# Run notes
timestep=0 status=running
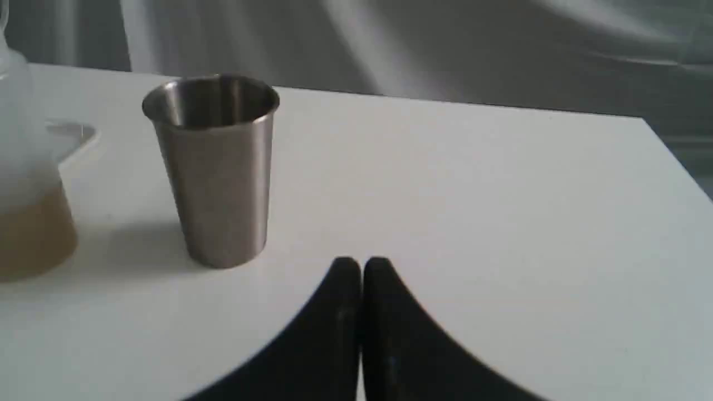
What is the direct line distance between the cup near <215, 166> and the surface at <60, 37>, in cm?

Best guess: 121.2 centimetres.

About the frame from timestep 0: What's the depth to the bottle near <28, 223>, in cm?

Approximately 34.1 centimetres.

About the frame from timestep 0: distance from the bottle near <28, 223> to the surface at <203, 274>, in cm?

Best guess: 12.1 centimetres.

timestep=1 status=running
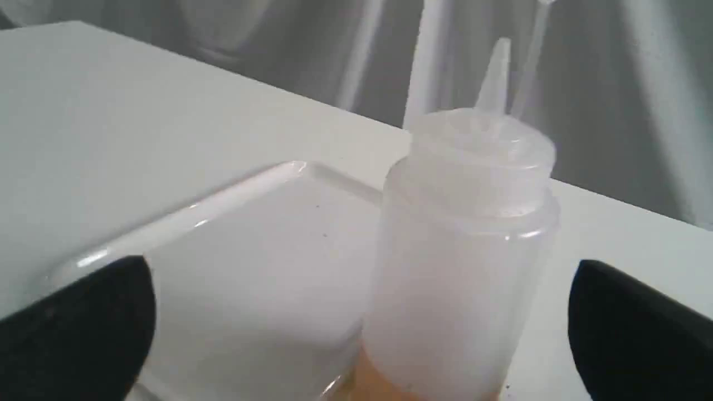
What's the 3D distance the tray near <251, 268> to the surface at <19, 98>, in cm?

approx 35.1 centimetres

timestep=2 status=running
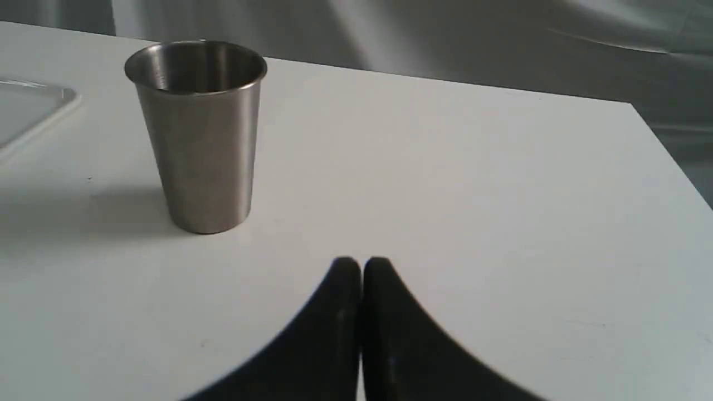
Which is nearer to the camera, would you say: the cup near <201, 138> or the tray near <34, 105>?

Pretty sure it's the cup.

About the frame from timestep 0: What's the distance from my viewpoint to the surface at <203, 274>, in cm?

The surface at <203, 274> sits about 37.1 centimetres away.

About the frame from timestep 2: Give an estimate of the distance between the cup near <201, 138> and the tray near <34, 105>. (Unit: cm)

Around 28.1 centimetres.

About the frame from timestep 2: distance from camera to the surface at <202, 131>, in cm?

Approximately 31.6 centimetres.

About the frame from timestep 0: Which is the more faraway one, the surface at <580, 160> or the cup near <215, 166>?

The surface at <580, 160>.

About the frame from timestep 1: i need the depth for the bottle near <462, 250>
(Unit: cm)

18.2 centimetres.

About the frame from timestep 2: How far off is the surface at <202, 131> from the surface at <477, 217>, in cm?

24.5 centimetres or so.

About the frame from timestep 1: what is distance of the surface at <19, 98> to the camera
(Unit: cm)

Close to 51.7 centimetres.

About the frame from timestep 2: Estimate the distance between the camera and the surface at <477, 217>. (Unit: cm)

About 43.7 centimetres.

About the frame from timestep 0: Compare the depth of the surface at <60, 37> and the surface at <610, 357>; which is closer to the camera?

The surface at <610, 357> is closer to the camera.

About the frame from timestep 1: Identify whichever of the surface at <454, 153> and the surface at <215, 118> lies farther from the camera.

The surface at <215, 118>, I'd say.

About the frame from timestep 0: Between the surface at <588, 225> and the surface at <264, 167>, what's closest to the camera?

The surface at <264, 167> is closer.

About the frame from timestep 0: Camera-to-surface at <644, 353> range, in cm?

Looks like 34.4 centimetres.

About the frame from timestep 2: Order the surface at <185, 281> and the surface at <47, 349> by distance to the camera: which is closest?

The surface at <47, 349>.

